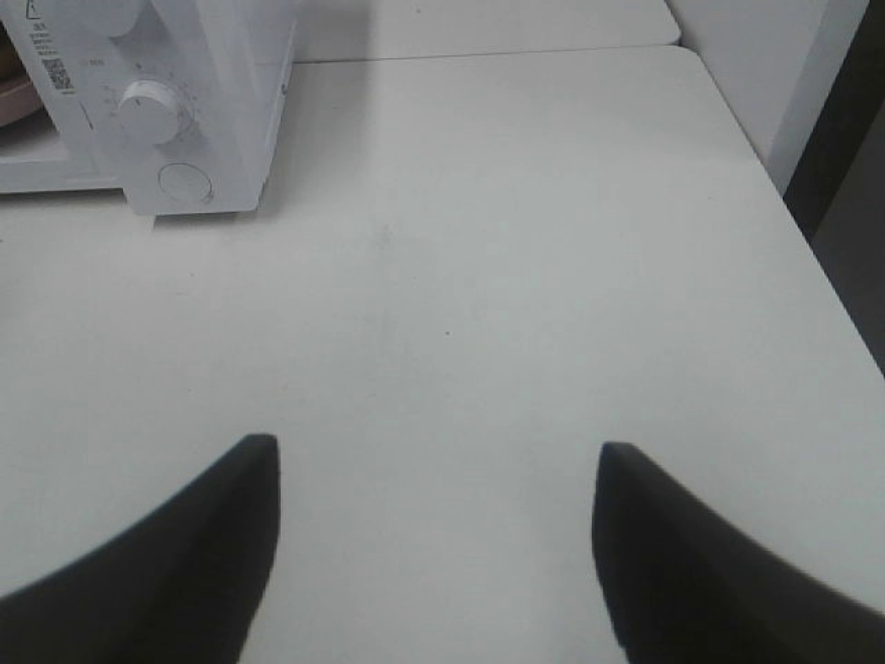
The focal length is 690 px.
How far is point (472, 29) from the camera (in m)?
0.72
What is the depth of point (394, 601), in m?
0.34
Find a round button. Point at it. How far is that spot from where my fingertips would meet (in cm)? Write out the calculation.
Where the fingertips would meet: pixel (444, 487), depth ≈ 12.0 cm
Round button: pixel (152, 111), depth ≈ 43.0 cm
Ahead = object depth - fingertip depth = 43.0 - 12.0 = 31.0 cm
Right of the fingertips ≈ -18.0 cm
Down from the fingertips ≈ -15.2 cm
Distance = sqrt(ahead^2 + right^2 + down^2) = sqrt(31.0^2 + (-18.0)^2 + (-15.2)^2) = 38.9 cm
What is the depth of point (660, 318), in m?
0.46
